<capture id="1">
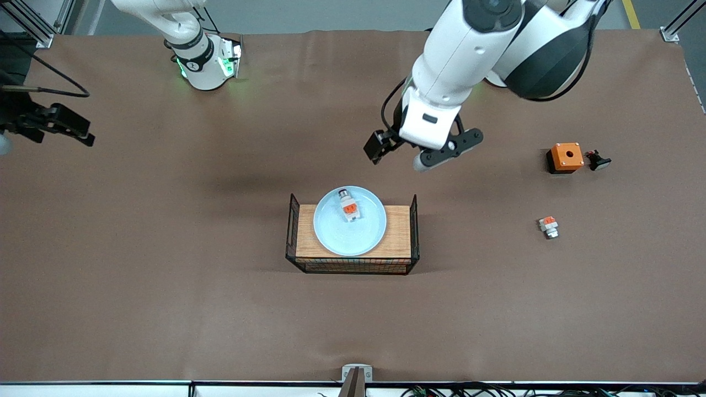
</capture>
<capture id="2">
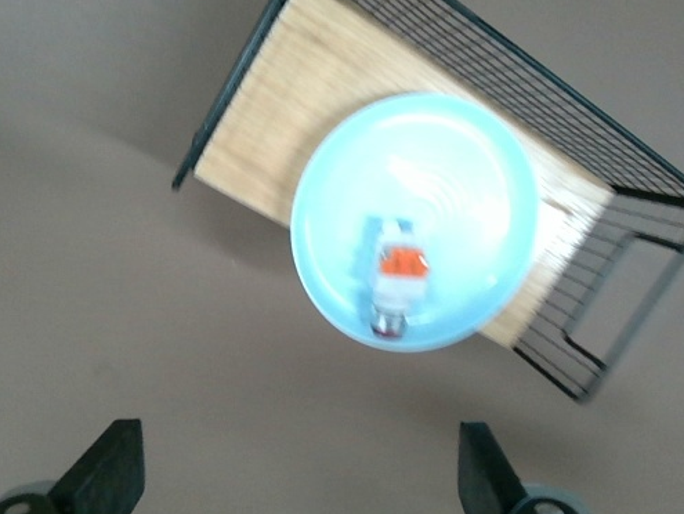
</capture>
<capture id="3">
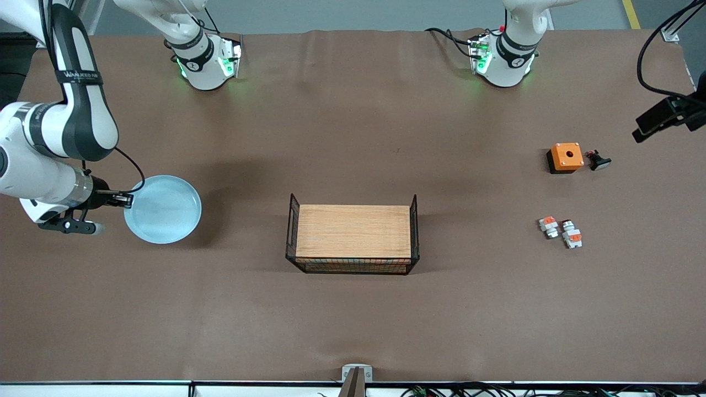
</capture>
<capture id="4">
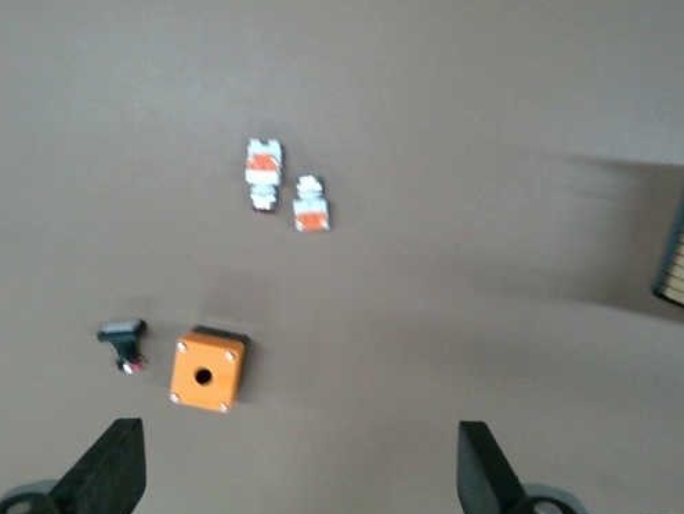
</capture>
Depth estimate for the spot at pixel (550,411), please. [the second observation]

66.8 cm

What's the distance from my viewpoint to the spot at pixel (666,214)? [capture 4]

63.4 cm

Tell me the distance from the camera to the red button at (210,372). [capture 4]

63.9 cm

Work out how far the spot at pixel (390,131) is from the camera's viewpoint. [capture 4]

63.1 cm

